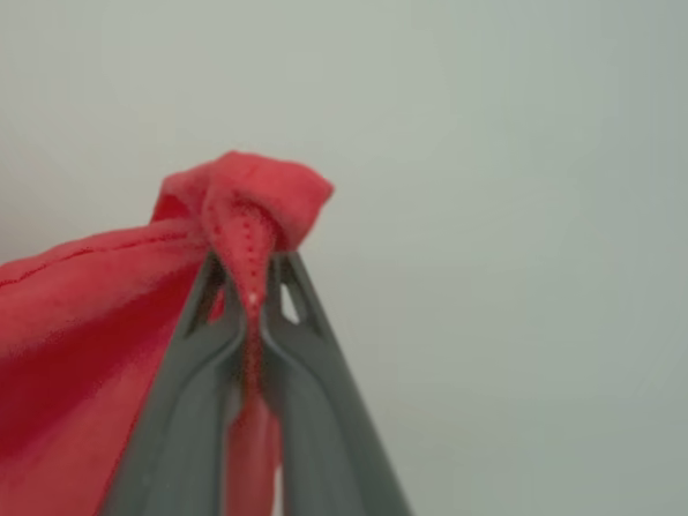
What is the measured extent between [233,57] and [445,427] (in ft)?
0.941

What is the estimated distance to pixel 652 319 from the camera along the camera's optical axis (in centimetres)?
37.4

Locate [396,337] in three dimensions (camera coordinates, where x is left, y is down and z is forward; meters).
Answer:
(-0.034, 0.053, 0.398)

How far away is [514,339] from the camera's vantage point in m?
0.388

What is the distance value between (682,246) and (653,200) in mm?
33

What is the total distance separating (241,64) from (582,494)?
359mm

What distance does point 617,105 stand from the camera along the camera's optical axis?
0.334m

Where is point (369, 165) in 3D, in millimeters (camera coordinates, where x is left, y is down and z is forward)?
(-15, -55, 339)

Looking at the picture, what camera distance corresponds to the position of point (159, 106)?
1.058ft

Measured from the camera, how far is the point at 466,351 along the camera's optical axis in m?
0.394

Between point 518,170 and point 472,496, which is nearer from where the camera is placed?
point 518,170

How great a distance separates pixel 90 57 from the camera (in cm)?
31.4

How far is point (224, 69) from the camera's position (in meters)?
0.295

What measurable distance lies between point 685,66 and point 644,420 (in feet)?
0.717

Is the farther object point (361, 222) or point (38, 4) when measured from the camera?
point (361, 222)

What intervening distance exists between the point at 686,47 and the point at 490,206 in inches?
5.13

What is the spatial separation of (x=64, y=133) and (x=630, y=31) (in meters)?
0.343

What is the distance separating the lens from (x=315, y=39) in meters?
0.291

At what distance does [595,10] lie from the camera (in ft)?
1.057

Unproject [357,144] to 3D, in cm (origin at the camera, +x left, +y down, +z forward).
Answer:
(-0.7, -6.5, 32.5)
